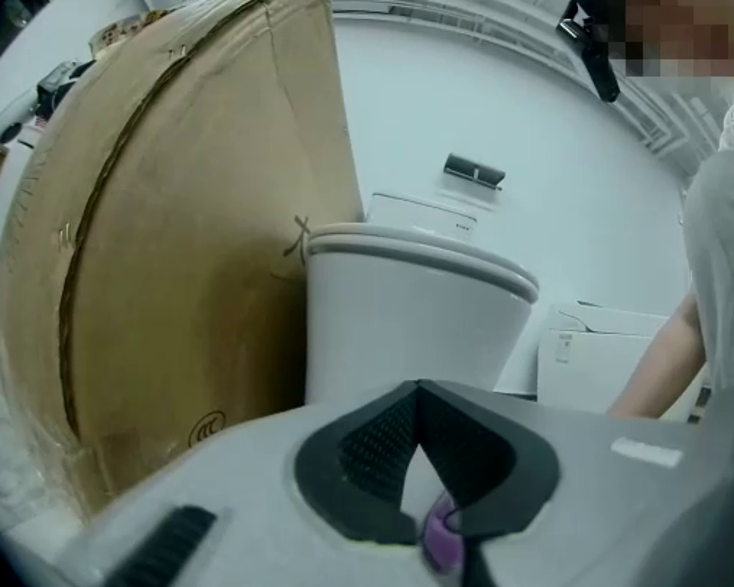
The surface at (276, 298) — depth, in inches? roughly 12.1 inches
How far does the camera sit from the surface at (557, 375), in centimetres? roughly 58.0 centimetres
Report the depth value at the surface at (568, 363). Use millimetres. roughly 540 millimetres
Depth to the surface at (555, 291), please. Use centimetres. roughly 83.6 centimetres
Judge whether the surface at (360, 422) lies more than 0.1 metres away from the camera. no
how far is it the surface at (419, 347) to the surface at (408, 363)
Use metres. roughly 0.022 metres
